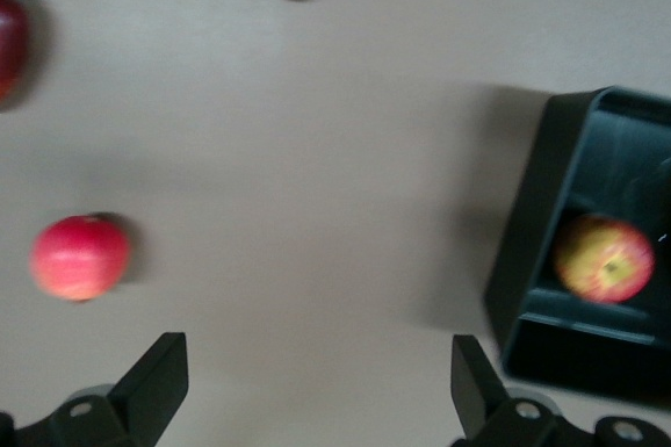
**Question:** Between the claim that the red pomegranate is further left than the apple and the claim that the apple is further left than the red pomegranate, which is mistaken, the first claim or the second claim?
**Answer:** the second claim

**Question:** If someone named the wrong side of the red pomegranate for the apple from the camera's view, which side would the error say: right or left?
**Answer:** left

